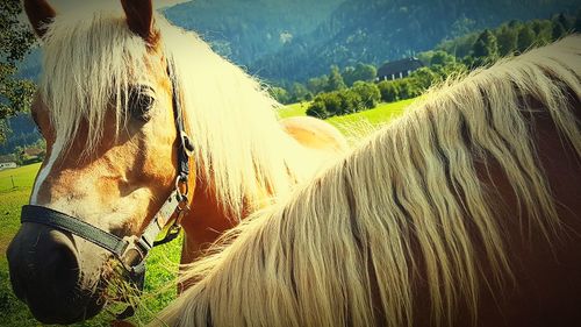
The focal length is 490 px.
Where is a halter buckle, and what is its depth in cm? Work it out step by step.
Location: (134, 253)
Edges: (128, 270), (140, 237)
Size in pixels = sqrt((140 - 128)^2 + (270 - 237)^2) = 35 px
Actual size ≈ 5.5 cm
Distance = focal length * actual size / size in pixels = 490 * 5.5 / 35 = 77.0 cm
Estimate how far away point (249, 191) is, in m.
0.956
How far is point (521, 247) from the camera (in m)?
0.461
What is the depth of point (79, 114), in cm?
75.7
